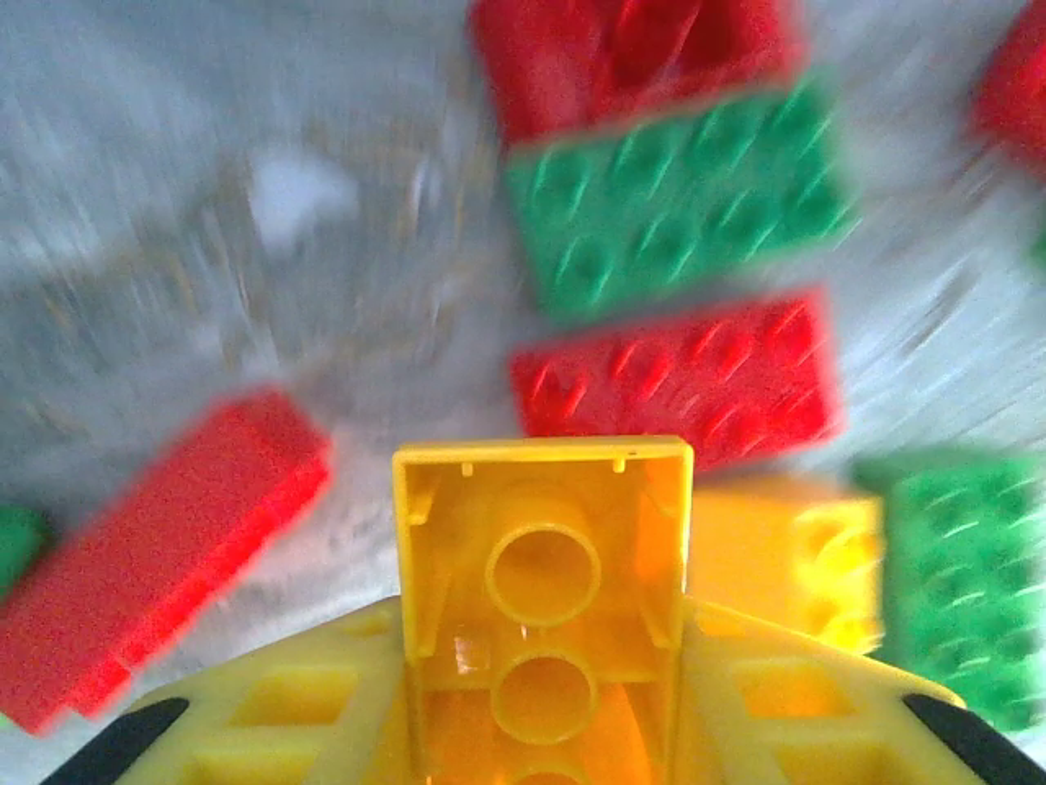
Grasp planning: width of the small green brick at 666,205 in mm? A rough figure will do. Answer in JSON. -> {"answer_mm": 30}
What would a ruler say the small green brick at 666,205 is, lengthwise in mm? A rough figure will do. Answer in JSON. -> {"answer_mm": 61}
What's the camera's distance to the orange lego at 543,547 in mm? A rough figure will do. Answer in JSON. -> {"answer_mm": 81}
